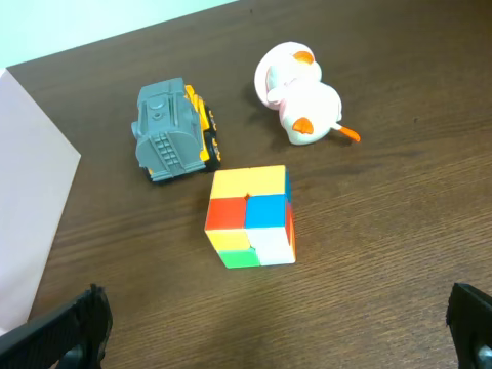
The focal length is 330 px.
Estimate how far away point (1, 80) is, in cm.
25.3
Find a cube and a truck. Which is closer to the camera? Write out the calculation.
Cube: at (248, 226), depth: about 19.9 cm
Truck: at (173, 128), depth: about 25.3 cm
Depths: 19.9 < 25.3
Answer: cube
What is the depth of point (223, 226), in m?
0.202
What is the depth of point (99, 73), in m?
0.465
